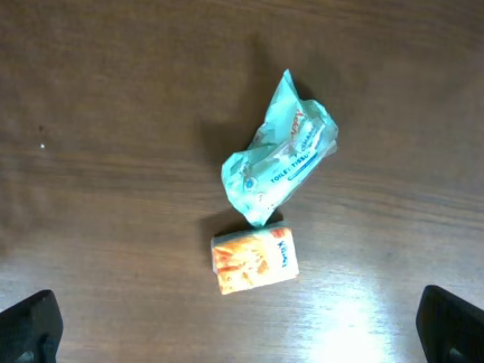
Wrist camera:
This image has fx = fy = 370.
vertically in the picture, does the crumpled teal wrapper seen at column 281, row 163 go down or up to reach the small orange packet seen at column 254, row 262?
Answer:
down
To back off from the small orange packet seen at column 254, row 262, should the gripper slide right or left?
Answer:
left
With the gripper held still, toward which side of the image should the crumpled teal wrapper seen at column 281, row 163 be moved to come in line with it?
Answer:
left
